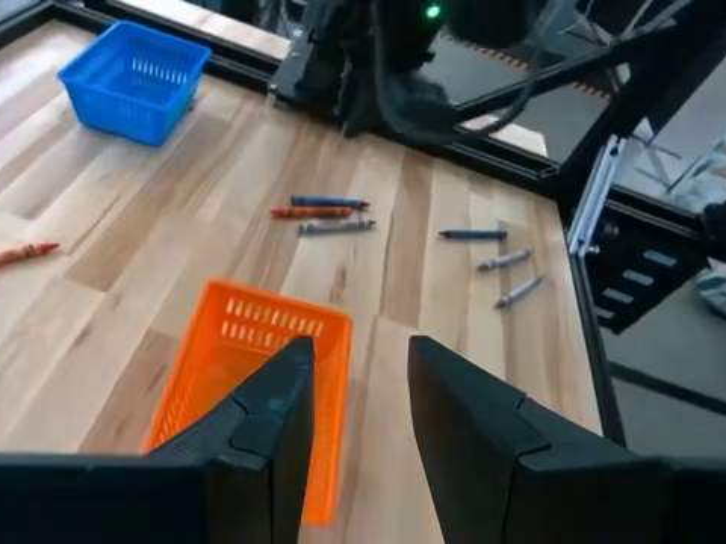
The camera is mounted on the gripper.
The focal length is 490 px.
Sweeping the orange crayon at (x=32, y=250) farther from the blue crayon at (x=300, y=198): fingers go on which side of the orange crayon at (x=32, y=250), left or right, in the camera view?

Right

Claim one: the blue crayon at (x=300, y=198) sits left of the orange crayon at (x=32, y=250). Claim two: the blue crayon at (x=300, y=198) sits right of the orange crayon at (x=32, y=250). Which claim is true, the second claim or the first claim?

The second claim

